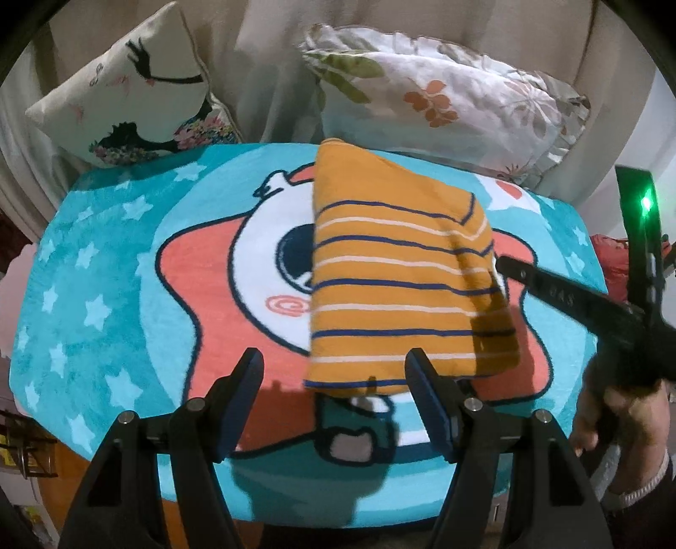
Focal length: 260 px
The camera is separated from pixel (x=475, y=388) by 0.241 meters.
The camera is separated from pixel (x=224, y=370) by 0.231 meters.
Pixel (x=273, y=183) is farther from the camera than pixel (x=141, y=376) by 0.124 meters.
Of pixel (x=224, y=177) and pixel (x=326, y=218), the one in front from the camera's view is pixel (x=326, y=218).
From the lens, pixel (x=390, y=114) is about 0.322 meters away.
